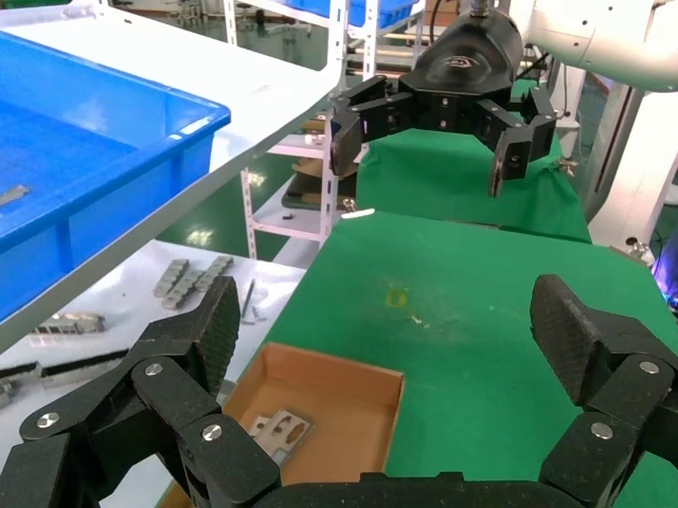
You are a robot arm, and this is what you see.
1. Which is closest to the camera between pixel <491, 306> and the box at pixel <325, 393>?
box at pixel <325, 393>
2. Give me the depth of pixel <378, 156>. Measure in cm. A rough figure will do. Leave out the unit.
145
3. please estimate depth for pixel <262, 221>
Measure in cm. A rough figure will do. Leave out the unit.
192
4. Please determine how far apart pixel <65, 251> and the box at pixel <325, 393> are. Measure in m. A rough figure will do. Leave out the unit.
0.38
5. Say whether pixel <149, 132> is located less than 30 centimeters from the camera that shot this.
No.
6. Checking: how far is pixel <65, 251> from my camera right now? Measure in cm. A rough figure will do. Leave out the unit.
30
